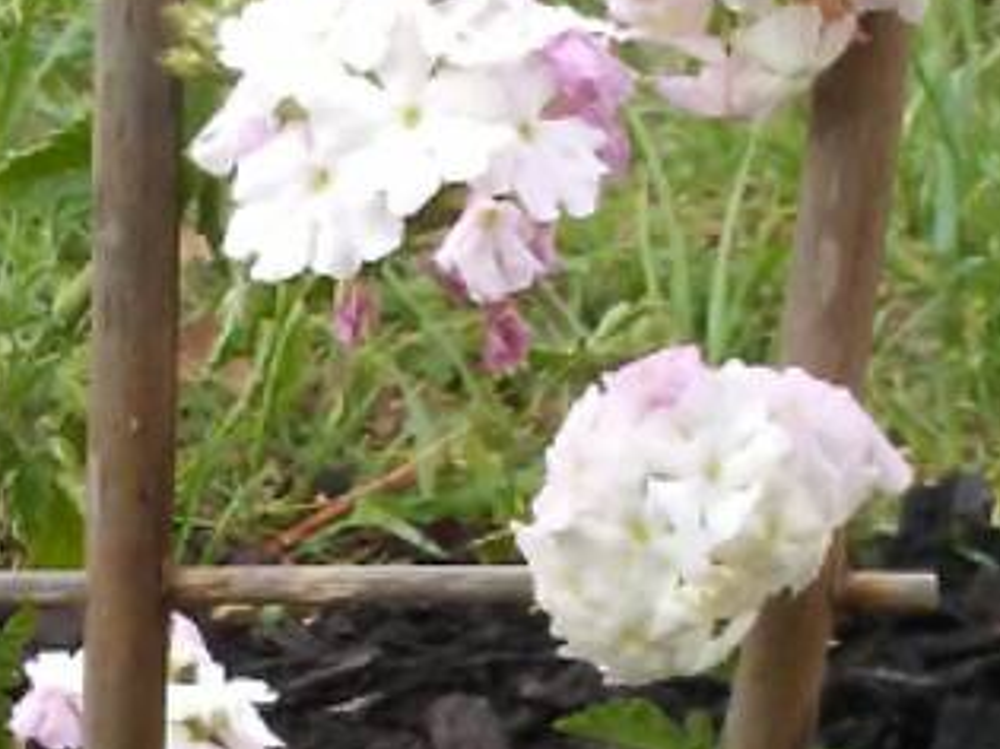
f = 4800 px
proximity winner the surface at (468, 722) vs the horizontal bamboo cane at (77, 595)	The horizontal bamboo cane at (77, 595)
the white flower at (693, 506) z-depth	65.1 cm
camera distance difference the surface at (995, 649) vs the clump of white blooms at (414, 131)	46.0 cm
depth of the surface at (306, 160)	65.7 cm
